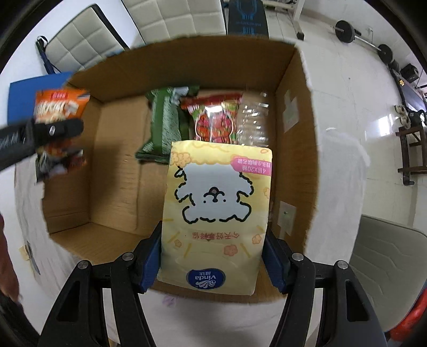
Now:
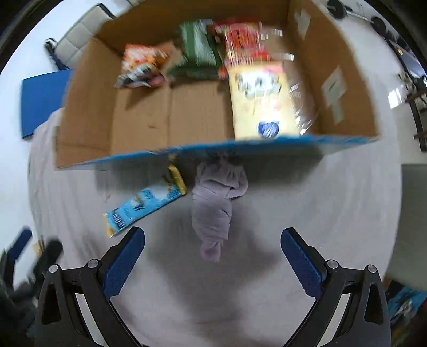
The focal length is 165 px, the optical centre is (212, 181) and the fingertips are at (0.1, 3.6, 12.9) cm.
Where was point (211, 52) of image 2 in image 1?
[179, 138]
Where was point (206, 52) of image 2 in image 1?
[173, 141]
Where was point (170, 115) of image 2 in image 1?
[139, 194]
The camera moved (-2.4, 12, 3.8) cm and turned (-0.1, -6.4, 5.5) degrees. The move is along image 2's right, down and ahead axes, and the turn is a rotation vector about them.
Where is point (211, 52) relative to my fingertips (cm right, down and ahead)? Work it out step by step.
Match in image 1: (179, 138)
Lens distortion: too large to triangulate
Estimated depth ≈ 16.4 cm
Right of the camera ≈ -0.1 cm
Down from the camera ≈ -16.6 cm
From the fingertips = (right, down, depth) − fingertips = (-0.1, -16.6, 16.4) − (0.1, 3.6, 12.9) = (-0.2, -20.2, 3.5) cm
Is that point where the fingertips would close? no
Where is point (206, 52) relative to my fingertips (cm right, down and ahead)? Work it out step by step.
Match in image 1: (173, 141)
Lens distortion: too large to triangulate
Estimated depth ≈ 16.2 cm
Right of the camera ≈ -0.7 cm
Down from the camera ≈ -16.4 cm
From the fingertips = (right, down, depth) − fingertips = (-0.7, -16.4, 16.2) − (0.1, 3.6, 12.9) = (-0.8, -20.0, 3.3) cm
Is that point where the fingertips would close? no
